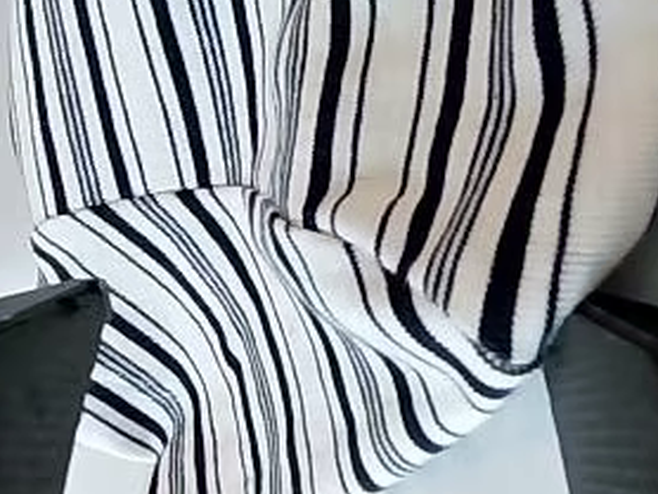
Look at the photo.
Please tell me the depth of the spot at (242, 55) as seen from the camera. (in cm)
16.6

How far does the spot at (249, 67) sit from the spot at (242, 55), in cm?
0.4

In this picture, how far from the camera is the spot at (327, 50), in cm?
11.9

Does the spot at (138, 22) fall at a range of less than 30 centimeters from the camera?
Yes.

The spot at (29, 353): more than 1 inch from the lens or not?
Yes.

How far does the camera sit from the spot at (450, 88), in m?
0.099

